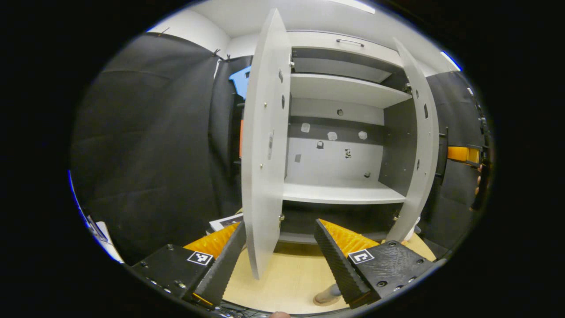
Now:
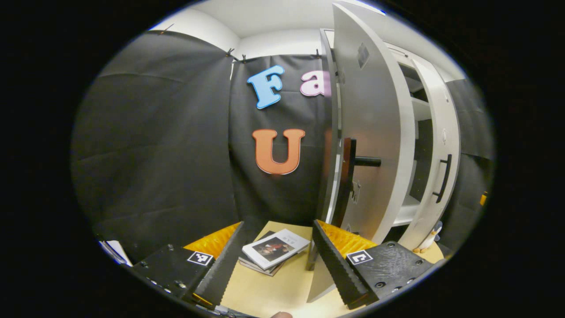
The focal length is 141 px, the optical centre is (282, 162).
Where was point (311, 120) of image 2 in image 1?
hidden
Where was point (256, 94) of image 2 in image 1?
[235, 89]
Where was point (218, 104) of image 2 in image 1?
[201, 98]
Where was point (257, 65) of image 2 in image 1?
[239, 63]
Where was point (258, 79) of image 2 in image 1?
[238, 76]
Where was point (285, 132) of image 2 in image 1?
hidden
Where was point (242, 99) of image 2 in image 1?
[223, 93]
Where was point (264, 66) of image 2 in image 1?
[244, 64]
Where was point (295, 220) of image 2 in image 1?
hidden
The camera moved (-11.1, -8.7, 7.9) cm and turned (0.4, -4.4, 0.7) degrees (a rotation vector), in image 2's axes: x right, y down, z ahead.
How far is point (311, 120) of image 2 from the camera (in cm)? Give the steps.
In image 1: hidden, so can't triangulate
Depth ≈ 81.4 cm
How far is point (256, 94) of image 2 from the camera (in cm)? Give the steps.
In image 1: (235, 89)
Lens distortion: too large to triangulate
Depth ≈ 81.9 cm
